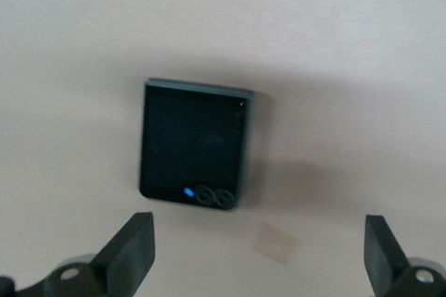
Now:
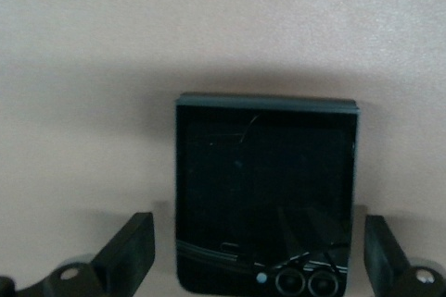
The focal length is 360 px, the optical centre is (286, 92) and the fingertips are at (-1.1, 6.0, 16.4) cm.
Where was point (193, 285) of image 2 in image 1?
[147, 193]
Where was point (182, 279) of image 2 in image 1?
[141, 190]
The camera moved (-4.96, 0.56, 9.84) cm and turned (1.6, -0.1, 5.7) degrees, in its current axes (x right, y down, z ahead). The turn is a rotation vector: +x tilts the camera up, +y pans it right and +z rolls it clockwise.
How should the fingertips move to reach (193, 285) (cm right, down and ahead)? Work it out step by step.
In image 1: (147, 193)
Lens distortion: small
Without the rotation = (147, 193) rotated by (-1.6, 0.1, -5.7) degrees = (158, 217)
Shift in y = 217 − 285 = -68 px
Pixels from centre = 217 − 92 = 125 px
Depth = (focal length × move down − pixels from centre × move ahead) / shift = (360 × 0.56 − 125 × 9.84) / (-68) = (201.6 − 1230) / (-68) = -1028.4 / (-68) = 15.1 cm
Right of the camera = (x − centre x) × depth / focal length = (193 − 286) × 15.1 / 360 = -3.9 cm
Down from the camera = (y − centre y) × depth / focal length = (285 − 92) × 15.1 / 360 = 8.1 cm
From the fingertips = (right, down, depth) − fingertips = (-3.9, 8.1, 15.1) − (-1.1, 6.0, 16.4) = (-2.8, 2.1, -1.3) cm
Between the fingers? no
